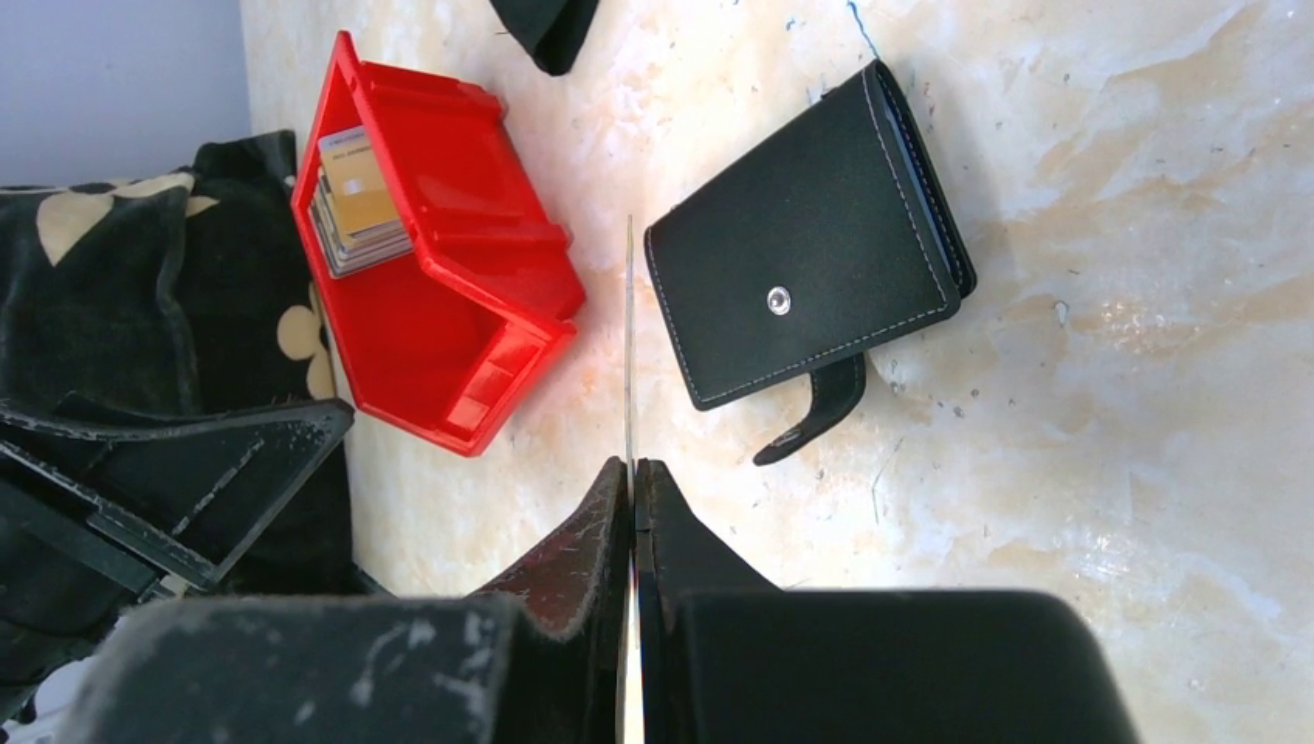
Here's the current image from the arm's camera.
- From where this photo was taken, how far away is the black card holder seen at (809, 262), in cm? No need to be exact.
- 21 cm
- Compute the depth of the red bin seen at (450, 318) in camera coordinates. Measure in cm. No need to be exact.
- 39 cm
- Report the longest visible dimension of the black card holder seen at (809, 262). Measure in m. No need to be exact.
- 0.11 m
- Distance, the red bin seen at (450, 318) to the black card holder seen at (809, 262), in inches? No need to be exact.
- 10 in
